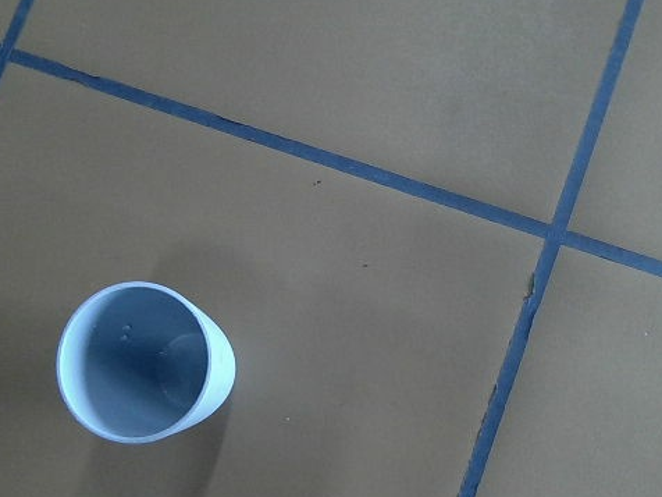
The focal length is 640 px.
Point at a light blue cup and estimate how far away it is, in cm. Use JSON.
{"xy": [145, 364], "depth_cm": 41.0}
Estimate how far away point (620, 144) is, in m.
0.421
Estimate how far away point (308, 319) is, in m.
0.419
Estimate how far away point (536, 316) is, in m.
0.412
